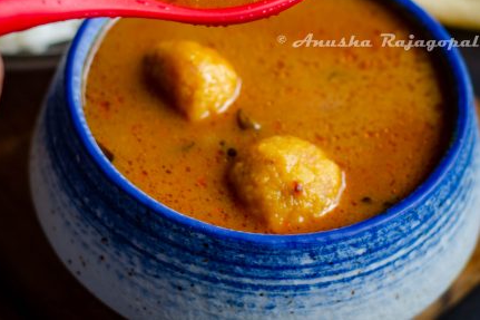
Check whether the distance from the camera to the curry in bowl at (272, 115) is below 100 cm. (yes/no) yes
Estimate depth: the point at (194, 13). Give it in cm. 39.3 cm
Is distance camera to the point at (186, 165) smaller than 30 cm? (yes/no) no
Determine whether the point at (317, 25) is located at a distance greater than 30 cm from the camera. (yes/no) yes
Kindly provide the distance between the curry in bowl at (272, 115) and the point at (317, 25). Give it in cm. 5.0 cm
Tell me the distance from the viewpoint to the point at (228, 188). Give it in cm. 41.5 cm
